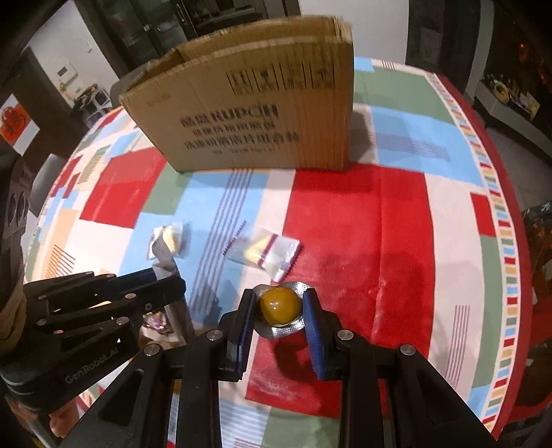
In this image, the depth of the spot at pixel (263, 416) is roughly 14.0 cm.
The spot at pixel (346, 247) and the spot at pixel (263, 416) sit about 17.7 cm from each other.
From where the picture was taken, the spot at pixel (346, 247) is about 19.0 cm away.
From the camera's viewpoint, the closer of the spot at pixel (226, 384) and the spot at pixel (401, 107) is the spot at pixel (226, 384).
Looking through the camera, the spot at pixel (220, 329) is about 8.0 cm away.
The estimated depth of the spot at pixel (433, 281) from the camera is 15.9 cm.
